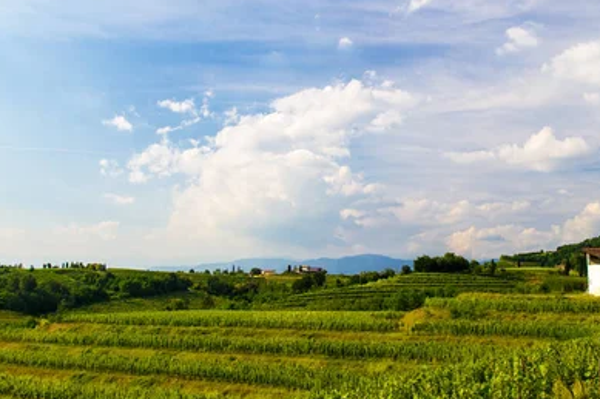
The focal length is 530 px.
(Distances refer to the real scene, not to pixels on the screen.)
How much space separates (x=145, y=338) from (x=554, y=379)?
1482 inches

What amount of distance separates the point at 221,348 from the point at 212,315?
10010 millimetres

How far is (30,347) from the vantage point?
5015cm

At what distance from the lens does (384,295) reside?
65.5 m

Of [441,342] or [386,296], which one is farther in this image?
[386,296]

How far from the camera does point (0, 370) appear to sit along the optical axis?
4388cm

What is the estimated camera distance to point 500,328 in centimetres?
4221

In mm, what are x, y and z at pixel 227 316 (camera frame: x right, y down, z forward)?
(-7218, 11524, 52739)

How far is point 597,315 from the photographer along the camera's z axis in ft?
141

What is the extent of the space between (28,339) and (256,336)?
82.0 ft

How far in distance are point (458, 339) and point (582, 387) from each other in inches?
1023

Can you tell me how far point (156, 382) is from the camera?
38077mm

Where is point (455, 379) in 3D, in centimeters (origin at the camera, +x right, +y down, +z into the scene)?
(537, 628, 1947)

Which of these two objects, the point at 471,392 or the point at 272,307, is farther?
the point at 272,307

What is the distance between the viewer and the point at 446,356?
124ft

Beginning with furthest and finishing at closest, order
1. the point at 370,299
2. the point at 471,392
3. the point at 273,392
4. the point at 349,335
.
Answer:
the point at 370,299 → the point at 349,335 → the point at 273,392 → the point at 471,392

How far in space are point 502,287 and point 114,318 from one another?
4729 cm

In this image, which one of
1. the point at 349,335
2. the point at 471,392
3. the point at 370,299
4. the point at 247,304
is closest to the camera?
the point at 471,392

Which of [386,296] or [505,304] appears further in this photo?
[386,296]

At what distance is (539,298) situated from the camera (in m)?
49.4

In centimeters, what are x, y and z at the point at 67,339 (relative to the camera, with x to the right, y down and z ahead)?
(-2251, 1358, 5070)

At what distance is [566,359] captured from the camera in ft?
67.1

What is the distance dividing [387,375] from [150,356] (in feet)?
63.6
